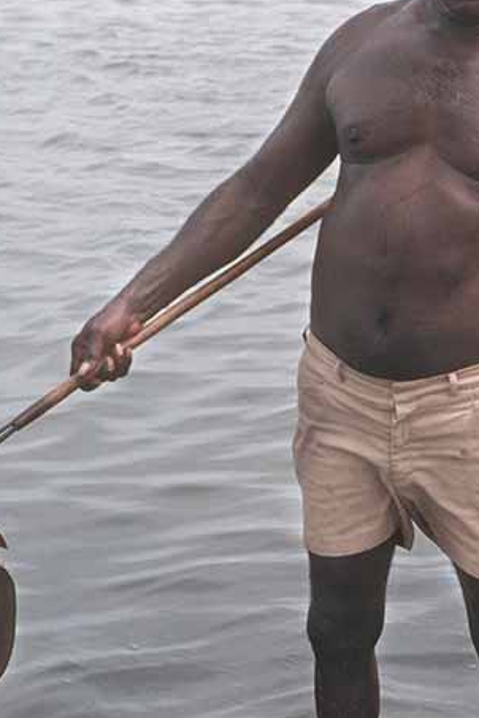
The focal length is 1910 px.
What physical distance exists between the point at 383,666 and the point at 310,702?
0.31 metres

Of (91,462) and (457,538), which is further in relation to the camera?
(91,462)

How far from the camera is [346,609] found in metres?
3.79

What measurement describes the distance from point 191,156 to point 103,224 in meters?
2.16

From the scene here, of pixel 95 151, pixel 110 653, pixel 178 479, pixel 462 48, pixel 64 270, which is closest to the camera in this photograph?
pixel 462 48

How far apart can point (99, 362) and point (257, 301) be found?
16.3ft

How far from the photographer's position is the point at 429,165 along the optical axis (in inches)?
139

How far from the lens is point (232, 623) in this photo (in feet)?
17.7

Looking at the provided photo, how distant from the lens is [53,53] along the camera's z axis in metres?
17.4

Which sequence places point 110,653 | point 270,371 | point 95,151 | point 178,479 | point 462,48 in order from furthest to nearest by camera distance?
point 95,151, point 270,371, point 178,479, point 110,653, point 462,48

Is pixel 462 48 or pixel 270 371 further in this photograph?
pixel 270 371

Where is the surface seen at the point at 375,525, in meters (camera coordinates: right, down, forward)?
(0.26, 0.32, 3.71)

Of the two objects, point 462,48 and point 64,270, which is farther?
point 64,270

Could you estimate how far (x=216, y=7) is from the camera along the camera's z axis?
68.3ft

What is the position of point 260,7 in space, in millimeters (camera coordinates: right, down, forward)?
(232, -3807, 20671)

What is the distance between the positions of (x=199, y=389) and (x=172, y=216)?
10.5 ft

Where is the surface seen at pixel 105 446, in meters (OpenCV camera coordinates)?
(-0.48, 0.31, 6.79)

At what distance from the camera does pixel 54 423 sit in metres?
7.03

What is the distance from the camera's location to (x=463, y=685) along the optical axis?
16.3 feet

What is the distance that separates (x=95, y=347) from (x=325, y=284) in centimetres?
47

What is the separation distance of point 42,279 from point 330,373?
5.52 m

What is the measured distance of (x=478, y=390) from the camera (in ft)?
11.6

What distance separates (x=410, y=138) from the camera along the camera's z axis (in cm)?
353
